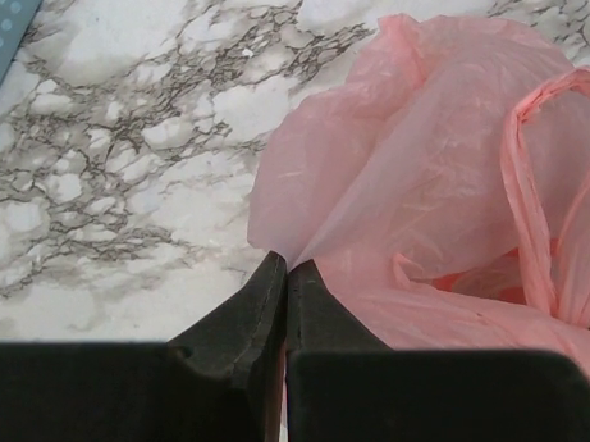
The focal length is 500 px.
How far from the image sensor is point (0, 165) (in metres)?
0.400

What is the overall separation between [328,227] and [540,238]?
0.249 ft

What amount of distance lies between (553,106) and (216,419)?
0.161 meters

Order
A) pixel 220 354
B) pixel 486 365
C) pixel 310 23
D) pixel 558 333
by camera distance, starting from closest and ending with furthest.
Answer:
pixel 486 365 → pixel 220 354 → pixel 558 333 → pixel 310 23

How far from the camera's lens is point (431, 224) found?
167 millimetres

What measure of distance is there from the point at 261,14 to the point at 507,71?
0.779 feet

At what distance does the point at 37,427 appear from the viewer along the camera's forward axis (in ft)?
0.103

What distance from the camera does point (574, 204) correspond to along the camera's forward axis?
0.165 m

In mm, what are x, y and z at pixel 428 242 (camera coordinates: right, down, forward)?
(45, 7, 168)

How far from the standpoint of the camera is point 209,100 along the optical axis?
1.202 feet

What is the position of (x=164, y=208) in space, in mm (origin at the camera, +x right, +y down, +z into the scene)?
(-96, -10, 374)

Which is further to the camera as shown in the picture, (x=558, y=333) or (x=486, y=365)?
(x=558, y=333)

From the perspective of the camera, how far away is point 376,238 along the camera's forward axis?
0.161 metres

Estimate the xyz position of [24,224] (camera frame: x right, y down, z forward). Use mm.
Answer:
(-211, 3, 397)

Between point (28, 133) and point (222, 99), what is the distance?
160 millimetres

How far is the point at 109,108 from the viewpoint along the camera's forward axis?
1.254 feet

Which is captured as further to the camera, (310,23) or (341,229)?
(310,23)

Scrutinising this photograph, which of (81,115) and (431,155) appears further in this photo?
(81,115)

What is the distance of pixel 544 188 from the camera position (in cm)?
16.8

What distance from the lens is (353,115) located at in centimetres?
16.8

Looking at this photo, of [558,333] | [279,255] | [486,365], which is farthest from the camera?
[558,333]

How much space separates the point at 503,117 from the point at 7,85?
1.274ft
